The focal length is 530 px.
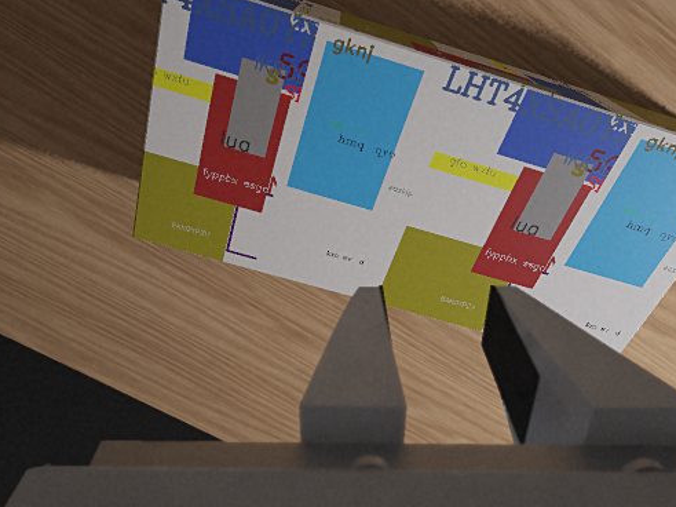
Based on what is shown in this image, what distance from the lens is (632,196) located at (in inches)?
8.22

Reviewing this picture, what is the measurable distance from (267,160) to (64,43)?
11.6 cm

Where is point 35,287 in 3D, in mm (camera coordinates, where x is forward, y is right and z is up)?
(297, -174, -19)

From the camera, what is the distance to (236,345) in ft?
1.034

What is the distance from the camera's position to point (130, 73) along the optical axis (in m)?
0.239

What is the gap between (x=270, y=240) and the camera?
0.221 metres

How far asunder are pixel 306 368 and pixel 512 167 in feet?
0.587

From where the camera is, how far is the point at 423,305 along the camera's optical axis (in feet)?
0.772

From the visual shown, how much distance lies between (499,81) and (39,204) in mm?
231

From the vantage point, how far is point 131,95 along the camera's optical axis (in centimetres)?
24.4

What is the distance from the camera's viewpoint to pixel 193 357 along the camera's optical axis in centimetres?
32.1

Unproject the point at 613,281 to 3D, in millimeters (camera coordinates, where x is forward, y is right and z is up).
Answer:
(228, 115, -12)

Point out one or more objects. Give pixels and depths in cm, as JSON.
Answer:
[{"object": "box", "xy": [413, 166], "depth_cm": 20.4}]

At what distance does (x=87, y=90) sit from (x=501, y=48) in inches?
7.40

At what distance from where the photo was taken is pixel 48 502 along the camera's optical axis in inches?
2.34
